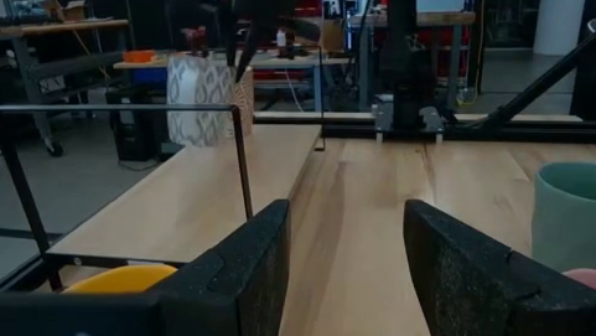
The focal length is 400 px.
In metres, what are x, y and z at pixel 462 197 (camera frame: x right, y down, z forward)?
(0.219, 0.039, 0.523)

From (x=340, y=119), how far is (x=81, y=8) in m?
4.045

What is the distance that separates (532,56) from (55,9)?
5281 mm

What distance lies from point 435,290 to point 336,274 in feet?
1.038

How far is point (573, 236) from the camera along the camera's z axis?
316 millimetres

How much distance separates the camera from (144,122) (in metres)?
3.378

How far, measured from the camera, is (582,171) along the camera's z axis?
1.181 ft

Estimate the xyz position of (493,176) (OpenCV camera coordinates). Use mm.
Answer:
(288, 13, 575)

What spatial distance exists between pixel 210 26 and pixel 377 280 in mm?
343

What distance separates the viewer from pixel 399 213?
494 mm

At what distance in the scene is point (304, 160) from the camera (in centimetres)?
55.1

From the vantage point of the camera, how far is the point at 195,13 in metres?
0.456

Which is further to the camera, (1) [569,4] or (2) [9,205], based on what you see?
(1) [569,4]

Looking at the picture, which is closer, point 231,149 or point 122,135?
point 231,149

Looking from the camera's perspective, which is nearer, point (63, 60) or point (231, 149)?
point (231, 149)

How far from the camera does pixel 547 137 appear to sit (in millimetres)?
703

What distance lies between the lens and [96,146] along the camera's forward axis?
3776mm

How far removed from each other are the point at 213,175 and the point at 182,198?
6.5cm

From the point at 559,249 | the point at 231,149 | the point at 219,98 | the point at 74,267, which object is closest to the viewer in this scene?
the point at 559,249

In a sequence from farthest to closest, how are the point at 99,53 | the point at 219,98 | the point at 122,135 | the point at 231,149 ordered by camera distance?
the point at 99,53, the point at 122,135, the point at 231,149, the point at 219,98

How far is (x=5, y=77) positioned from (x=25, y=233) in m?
1.878

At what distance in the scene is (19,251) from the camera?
2277mm

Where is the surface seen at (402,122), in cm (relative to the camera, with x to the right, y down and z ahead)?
(19.6, -8.7, 74.4)
